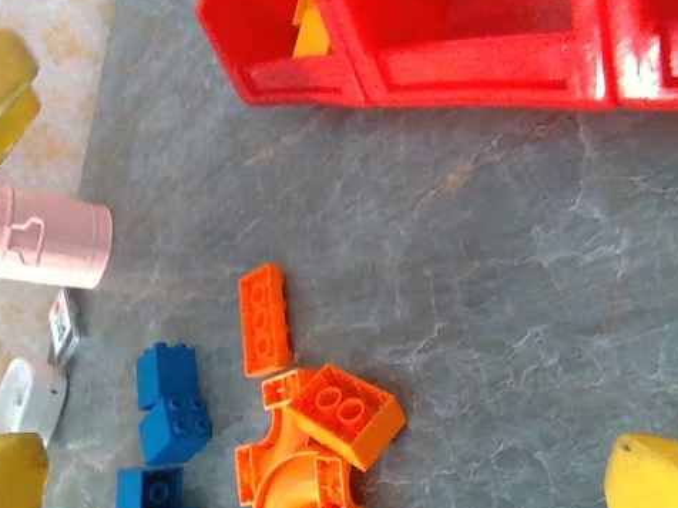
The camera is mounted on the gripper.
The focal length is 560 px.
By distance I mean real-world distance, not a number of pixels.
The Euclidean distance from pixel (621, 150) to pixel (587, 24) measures 59 millimeters.
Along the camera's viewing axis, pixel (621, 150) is 217 millimeters out.
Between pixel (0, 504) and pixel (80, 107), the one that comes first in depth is pixel (0, 504).
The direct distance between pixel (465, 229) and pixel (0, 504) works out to 218 millimeters.
